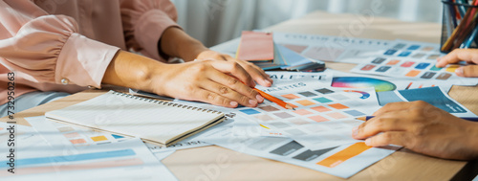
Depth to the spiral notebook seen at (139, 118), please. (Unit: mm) 944 millimetres
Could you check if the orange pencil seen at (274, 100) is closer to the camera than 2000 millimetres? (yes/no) yes
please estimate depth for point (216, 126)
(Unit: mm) 931 millimetres
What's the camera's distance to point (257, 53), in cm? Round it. 125 centimetres
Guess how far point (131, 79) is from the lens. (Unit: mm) 1093 millimetres
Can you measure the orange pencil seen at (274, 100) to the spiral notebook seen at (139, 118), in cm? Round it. 19 centimetres
